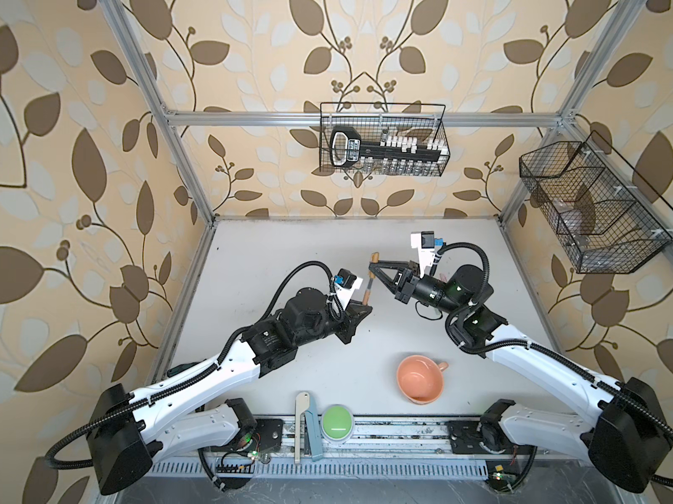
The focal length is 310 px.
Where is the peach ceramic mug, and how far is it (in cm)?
(420, 379), 83.3 cm
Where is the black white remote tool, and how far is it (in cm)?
(347, 149), 85.3 cm
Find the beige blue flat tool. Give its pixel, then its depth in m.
(306, 406), 0.765 m
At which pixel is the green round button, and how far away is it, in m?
(338, 423), 0.750 m
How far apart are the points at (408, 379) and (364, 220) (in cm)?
61.6
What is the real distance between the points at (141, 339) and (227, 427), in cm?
42.7
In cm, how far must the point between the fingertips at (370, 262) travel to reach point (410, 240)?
10.1
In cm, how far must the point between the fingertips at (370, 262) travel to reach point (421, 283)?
11.5
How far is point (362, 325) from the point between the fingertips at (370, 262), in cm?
14.5
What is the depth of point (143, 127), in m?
0.876
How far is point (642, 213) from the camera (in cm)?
66.1
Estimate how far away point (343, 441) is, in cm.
73.6
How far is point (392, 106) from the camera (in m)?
0.914
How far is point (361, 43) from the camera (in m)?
0.793
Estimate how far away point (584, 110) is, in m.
0.876
